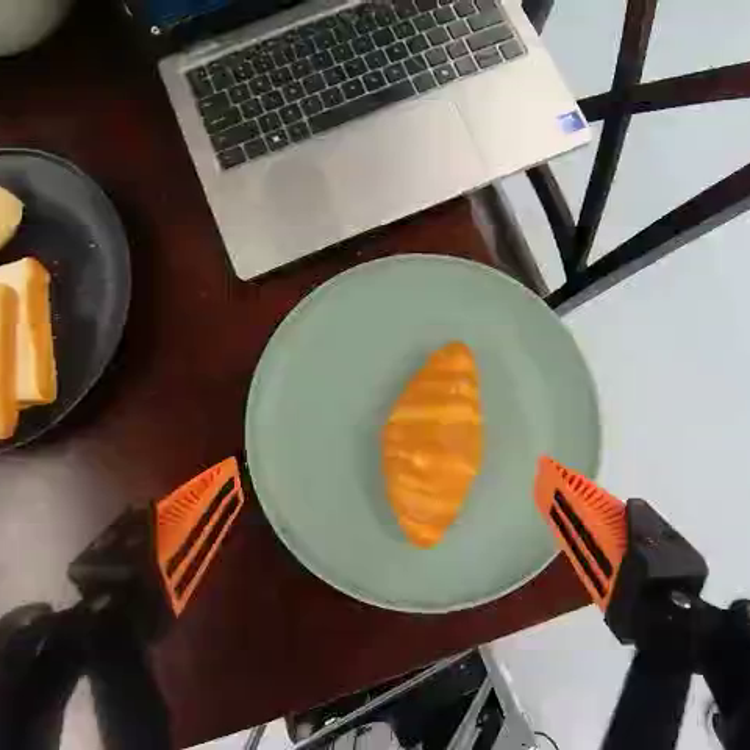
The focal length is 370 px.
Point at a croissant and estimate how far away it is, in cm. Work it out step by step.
Location: (435, 446)
Endpoints: (432, 352), (432, 544)
Size in pixels = 544 − 352 = 192 px
Actual size ≈ 13.1 cm
Depth = focal length × actual size / size in pixels = 370 × 13.1 / 192 = 25.2 cm
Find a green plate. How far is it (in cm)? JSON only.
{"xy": [317, 346], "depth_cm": 27.8}
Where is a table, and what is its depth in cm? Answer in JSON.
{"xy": [255, 658], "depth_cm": 26.3}
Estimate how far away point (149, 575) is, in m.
0.11
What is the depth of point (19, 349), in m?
0.27
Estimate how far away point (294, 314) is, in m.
0.28
